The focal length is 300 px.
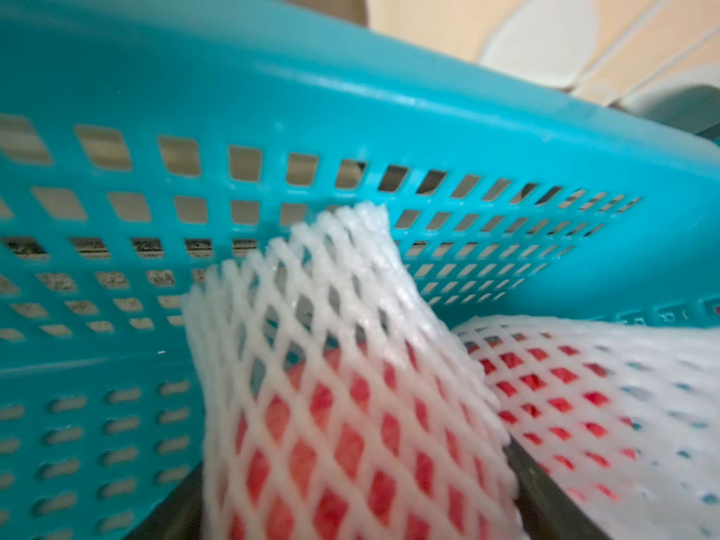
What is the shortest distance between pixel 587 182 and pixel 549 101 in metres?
0.031

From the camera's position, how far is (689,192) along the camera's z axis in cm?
10.1

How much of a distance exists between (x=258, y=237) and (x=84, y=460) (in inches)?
3.78

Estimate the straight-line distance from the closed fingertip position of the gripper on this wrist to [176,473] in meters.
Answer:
0.071

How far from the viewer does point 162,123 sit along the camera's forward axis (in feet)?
0.161

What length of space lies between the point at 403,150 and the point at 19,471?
0.471ft

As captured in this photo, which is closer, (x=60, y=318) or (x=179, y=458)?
(x=60, y=318)

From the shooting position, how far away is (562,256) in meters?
0.133

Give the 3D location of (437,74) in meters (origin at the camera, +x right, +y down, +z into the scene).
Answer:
(0.015, -0.036, 0.059)

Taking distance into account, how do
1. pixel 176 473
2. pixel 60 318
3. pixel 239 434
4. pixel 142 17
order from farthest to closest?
pixel 176 473
pixel 60 318
pixel 239 434
pixel 142 17

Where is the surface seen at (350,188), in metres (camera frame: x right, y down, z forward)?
(-0.002, -0.018, 0.071)

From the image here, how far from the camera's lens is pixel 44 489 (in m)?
0.097

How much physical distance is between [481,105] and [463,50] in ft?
0.197

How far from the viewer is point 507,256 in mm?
121

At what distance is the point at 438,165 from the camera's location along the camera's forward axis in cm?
7.1

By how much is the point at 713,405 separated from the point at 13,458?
19.7 centimetres

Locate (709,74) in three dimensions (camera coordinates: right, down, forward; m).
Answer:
(0.166, -0.087, 0.137)

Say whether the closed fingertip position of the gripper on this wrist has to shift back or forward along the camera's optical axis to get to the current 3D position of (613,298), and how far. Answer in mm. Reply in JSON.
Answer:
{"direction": "forward", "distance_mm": 37}

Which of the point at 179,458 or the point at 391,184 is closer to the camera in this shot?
the point at 391,184

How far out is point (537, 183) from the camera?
8.5 centimetres

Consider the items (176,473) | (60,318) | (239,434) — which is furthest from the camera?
(176,473)

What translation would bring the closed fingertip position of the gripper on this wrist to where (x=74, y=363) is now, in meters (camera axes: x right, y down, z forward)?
(-0.101, -0.019, 0.011)

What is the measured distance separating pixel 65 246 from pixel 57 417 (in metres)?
0.072

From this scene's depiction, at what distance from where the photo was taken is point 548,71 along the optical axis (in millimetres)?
120

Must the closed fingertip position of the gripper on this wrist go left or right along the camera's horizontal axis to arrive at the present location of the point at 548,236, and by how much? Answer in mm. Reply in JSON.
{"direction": "right", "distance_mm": 70}

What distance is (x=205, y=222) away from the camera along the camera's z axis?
6.8 centimetres

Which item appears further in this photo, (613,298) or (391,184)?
(613,298)
